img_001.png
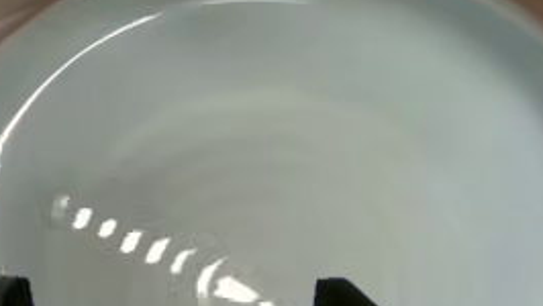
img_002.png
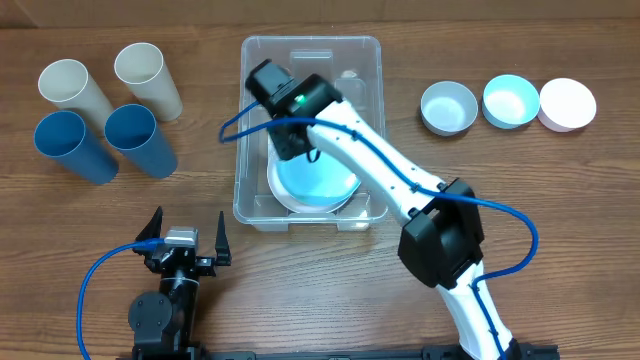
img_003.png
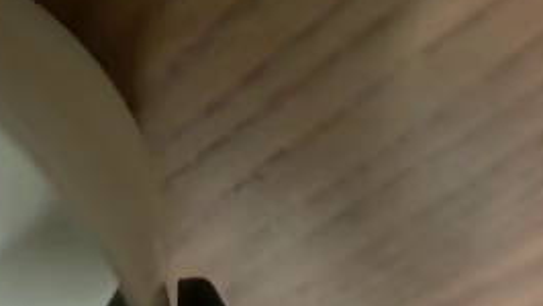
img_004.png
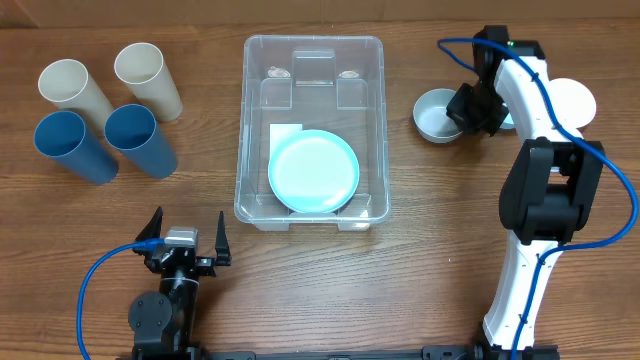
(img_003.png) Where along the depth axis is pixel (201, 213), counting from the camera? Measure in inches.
5.4

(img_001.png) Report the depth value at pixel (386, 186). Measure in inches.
8.2

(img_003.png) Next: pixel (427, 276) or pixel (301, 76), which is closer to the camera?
pixel (301, 76)

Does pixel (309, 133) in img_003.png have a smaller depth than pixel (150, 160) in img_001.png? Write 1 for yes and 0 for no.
1

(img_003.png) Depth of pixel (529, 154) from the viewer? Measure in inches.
5.5

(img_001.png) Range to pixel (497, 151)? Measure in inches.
8.2

